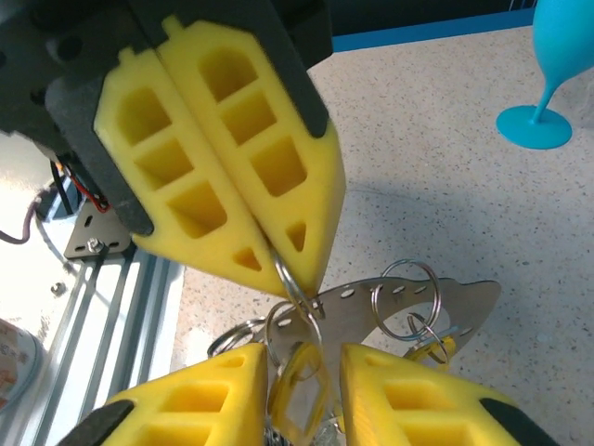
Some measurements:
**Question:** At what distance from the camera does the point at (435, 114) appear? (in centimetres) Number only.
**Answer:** 43

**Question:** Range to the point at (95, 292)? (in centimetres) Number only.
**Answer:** 33

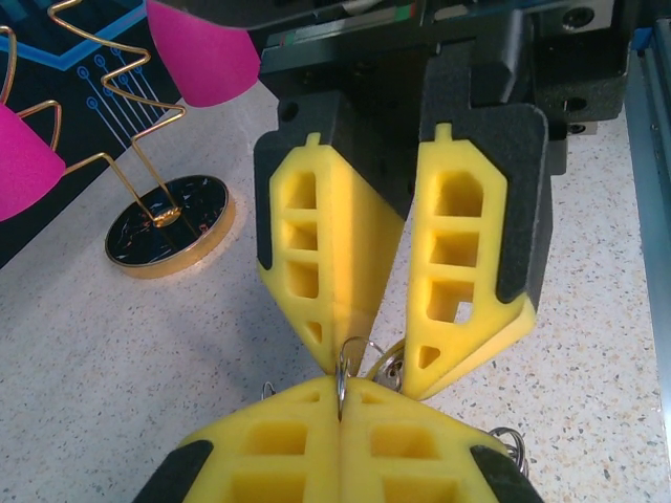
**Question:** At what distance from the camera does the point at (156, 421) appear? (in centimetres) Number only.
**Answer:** 32

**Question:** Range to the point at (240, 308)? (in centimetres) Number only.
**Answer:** 38

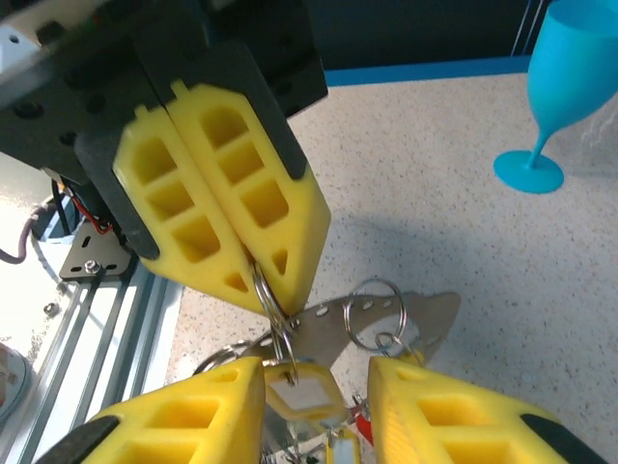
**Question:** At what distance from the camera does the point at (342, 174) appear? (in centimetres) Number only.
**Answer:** 45

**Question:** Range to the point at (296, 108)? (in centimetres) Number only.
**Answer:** 15

